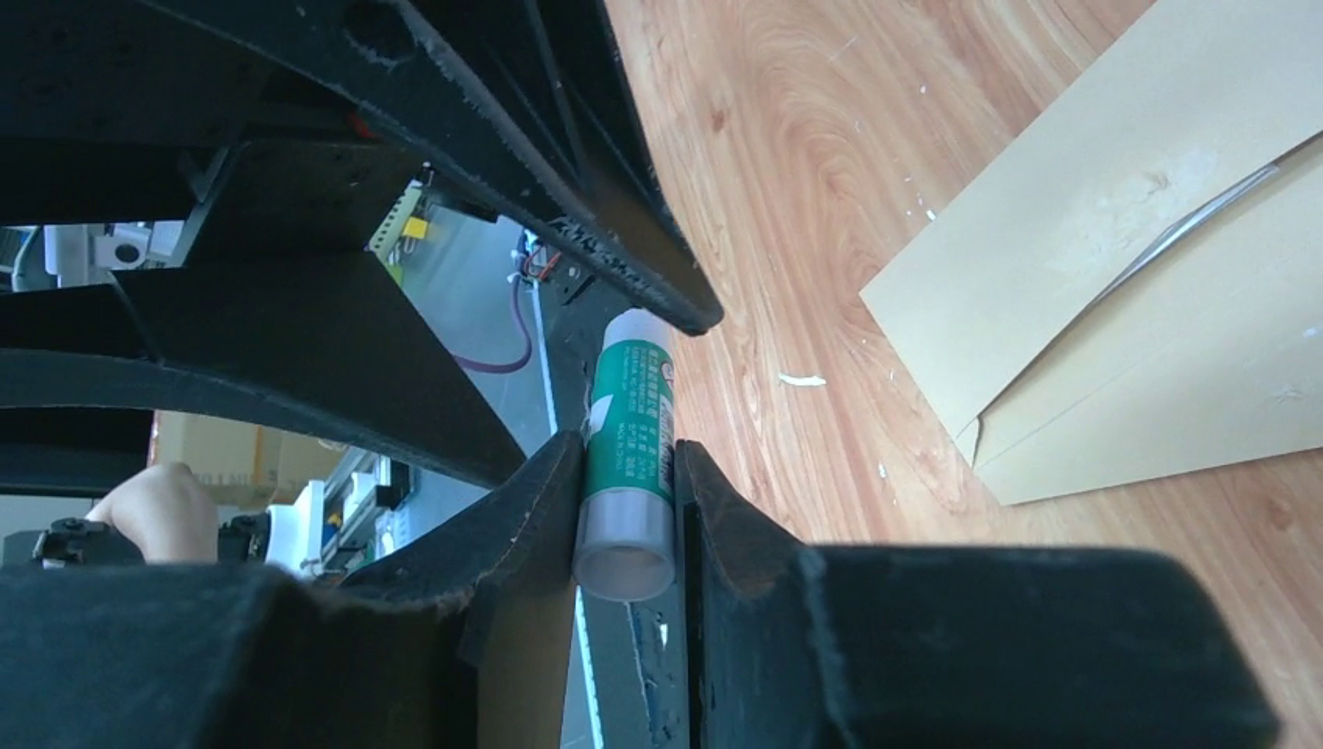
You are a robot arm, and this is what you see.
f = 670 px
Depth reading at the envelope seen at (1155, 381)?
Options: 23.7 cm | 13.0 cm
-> 23.7 cm
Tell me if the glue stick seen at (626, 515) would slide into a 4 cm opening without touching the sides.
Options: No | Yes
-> Yes
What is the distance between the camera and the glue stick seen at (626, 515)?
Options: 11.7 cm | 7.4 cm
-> 11.7 cm
